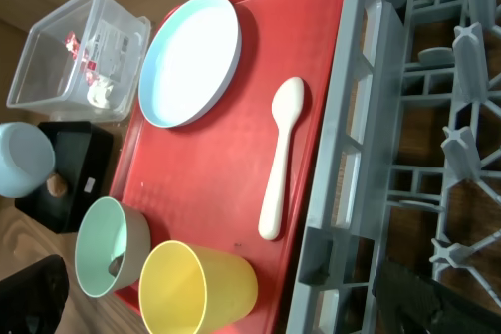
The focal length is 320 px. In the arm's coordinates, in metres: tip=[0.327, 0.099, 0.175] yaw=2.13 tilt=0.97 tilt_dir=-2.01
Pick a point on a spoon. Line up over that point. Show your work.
Spoon: pixel (282, 155)
Going straight down, the gripper lands at: (381, 270)
Offset right in the picture ≈ -0.071 m
Offset up in the picture ≈ 0.100 m
Picture right, in the arm's axes = (cos(yaw), sin(yaw)) = (cos(2.13), sin(2.13)) = (-0.531, 0.848)
Picture up, in the arm's axes = (-sin(yaw), cos(yaw)) = (-0.848, -0.531)
Move = offset right · picture right + offset up · picture up = -0.071 · (-0.531, 0.848) + 0.100 · (-0.848, -0.531) = (-0.047, -0.113) m
Goal = tip + move = (0.327, 0.099) + (-0.047, -0.113) = (0.280, -0.014) m
Distance to move = √((-0.047)² + (-0.113)²) = 0.122 m
Lined up before moving (within 0.02 m)? 0.122 ≥ 0.02, so no
